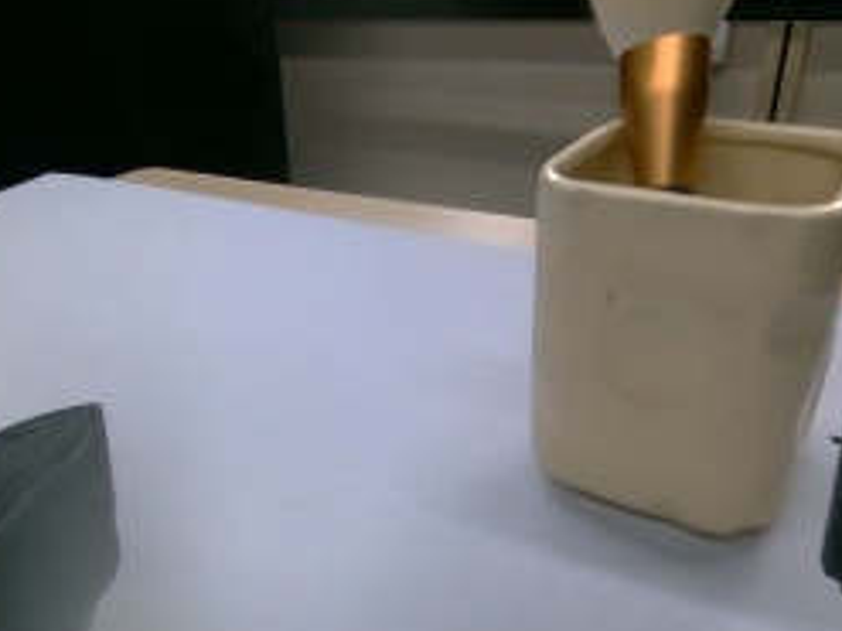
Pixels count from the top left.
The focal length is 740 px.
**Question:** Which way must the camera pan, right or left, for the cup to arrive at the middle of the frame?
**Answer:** right

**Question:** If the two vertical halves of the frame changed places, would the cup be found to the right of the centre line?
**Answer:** no

